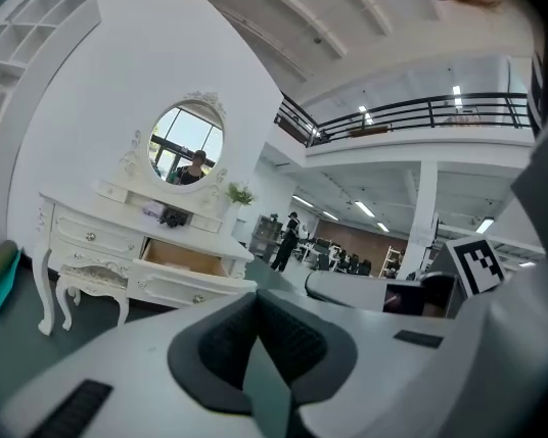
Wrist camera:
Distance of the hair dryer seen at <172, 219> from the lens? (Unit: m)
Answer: 0.589
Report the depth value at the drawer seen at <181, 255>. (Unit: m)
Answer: 0.589
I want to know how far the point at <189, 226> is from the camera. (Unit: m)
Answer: 0.781
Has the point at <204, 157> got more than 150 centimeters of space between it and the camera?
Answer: no
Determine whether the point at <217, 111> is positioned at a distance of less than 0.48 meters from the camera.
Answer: no
